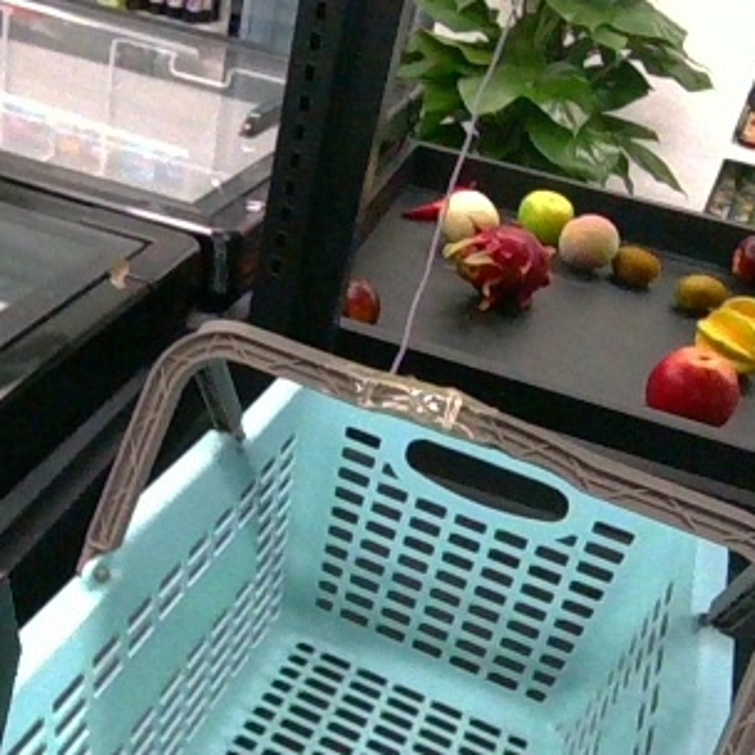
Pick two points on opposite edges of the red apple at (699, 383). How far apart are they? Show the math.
Physical span ≈ 9.5 cm
Edge pixels: (650, 370), (739, 395)
Span in the image = √((739 − 650)² + (395 − 370)²) = 92 px
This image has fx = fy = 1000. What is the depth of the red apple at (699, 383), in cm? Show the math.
Depth = focal length × physical span / span in the image = 1000 × 9.5 / 92 = 103.3 cm
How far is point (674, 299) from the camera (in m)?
1.42
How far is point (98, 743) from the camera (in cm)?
47.3
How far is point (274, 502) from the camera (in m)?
0.63
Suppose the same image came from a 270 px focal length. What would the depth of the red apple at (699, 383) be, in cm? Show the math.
Depth = focal length × physical span / span in the image = 270 × 9.5 / 92 = 27.9 cm
